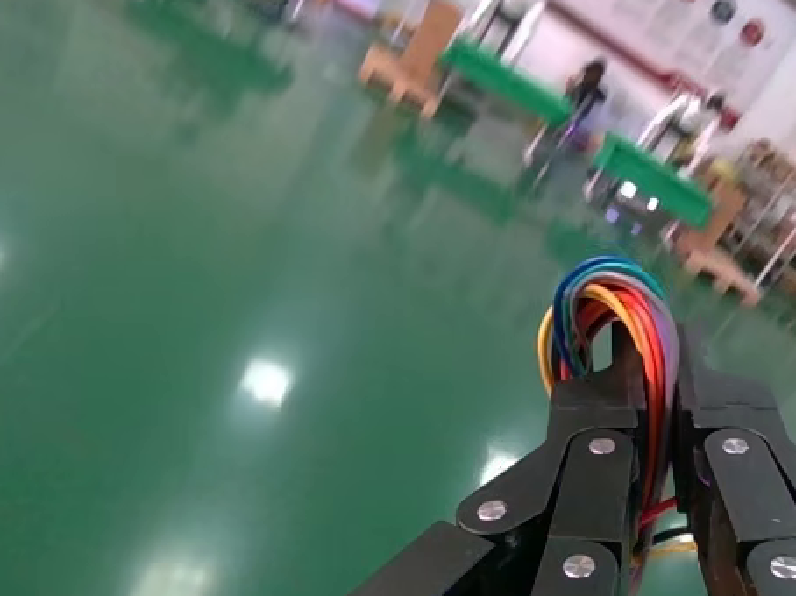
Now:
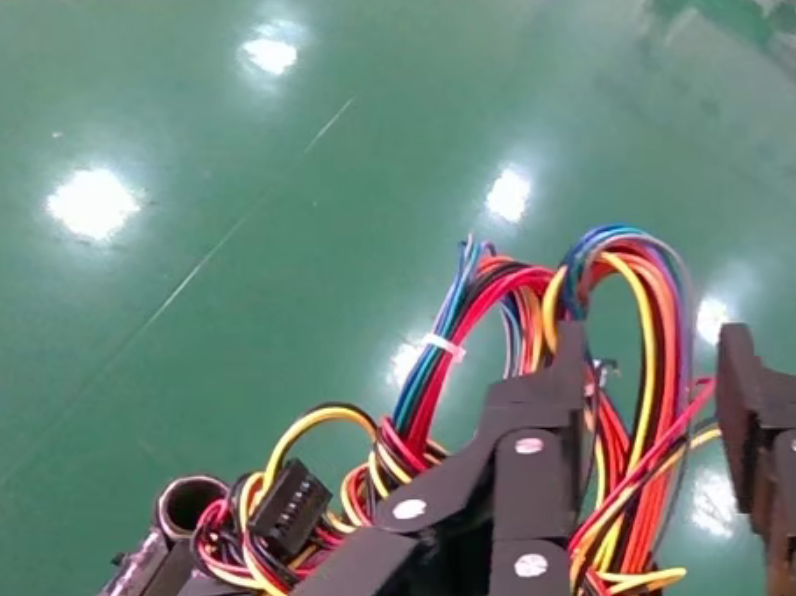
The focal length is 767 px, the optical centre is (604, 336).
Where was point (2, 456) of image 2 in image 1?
out of view
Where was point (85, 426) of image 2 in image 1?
out of view
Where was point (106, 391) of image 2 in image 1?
out of view
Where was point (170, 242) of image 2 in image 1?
out of view
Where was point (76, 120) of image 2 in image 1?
out of view
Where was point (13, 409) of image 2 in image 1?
out of view
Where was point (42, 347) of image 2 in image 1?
out of view
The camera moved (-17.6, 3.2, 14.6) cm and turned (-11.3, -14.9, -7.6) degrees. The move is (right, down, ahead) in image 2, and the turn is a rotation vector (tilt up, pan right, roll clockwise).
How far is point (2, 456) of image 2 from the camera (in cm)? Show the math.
In image 1: out of view, so can't triangulate
Depth ≈ 112.9 cm
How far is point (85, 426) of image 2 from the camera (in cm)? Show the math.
In image 1: out of view, so can't triangulate
Depth ≈ 121.6 cm
